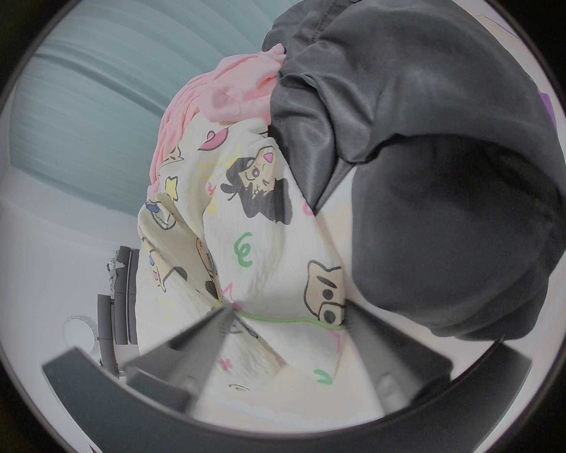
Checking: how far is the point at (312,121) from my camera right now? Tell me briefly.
Close to 7.9 cm.

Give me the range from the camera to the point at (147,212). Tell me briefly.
Close to 10.8 cm.

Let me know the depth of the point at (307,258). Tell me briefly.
About 8.1 cm from the camera.

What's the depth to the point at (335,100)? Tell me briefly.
Roughly 6.5 cm from the viewpoint.

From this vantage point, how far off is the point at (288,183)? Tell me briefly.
About 8.5 cm from the camera.

